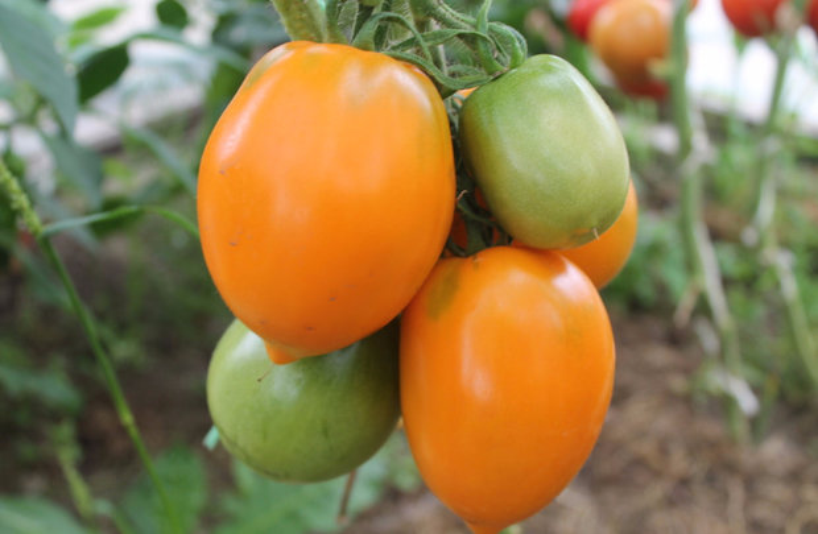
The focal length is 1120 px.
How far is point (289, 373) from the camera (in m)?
0.371
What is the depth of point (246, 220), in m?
0.308
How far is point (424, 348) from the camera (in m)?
0.337
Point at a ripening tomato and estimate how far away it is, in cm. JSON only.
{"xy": [325, 195], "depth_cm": 30.3}
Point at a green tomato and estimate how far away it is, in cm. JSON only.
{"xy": [545, 153], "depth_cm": 32.5}
